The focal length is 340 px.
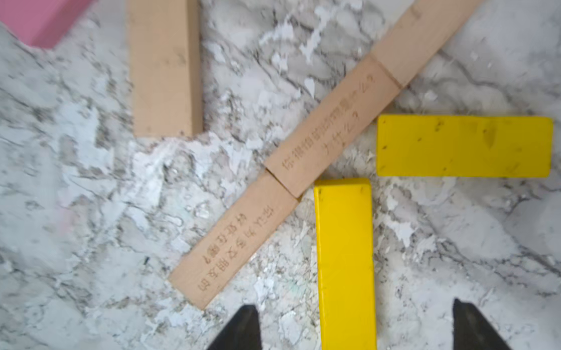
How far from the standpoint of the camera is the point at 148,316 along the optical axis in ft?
0.714

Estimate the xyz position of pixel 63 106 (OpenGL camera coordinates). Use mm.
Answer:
(-112, 36, -203)

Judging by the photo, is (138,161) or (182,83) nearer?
(182,83)

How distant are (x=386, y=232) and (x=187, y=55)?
13.7 centimetres

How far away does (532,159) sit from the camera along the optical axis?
0.505 feet

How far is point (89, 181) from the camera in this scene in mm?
208

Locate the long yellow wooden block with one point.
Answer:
[345,269]

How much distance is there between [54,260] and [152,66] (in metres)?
0.117

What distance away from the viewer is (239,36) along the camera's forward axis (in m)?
0.182

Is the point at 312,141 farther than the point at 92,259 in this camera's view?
No

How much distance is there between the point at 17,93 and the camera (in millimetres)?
205

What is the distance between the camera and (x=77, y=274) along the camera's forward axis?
218 millimetres

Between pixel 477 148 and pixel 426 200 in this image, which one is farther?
pixel 426 200

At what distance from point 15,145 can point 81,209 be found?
4.6 centimetres

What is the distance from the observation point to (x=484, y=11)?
0.158m

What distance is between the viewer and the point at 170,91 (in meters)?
0.179

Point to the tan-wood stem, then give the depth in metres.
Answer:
(336, 122), 0.170 metres

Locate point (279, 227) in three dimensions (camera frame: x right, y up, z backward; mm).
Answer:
(2, -26, -198)

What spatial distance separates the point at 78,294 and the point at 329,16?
199mm
